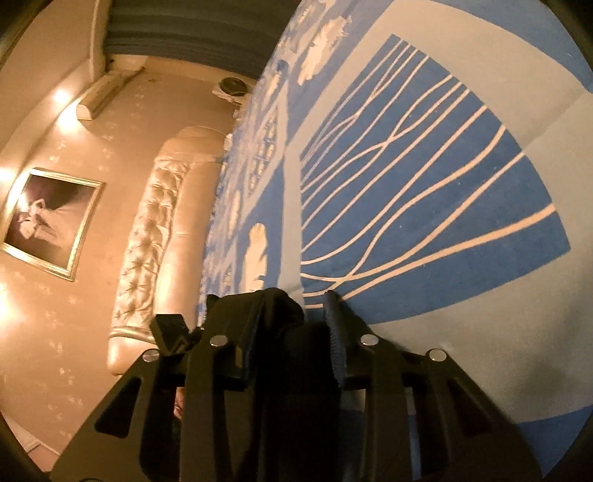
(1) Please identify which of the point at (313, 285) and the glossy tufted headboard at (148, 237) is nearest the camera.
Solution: The point at (313, 285) sits closer.
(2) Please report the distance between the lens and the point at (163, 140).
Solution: It's 1.87 m away.
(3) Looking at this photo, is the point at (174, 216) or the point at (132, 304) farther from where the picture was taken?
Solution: That would be the point at (174, 216).
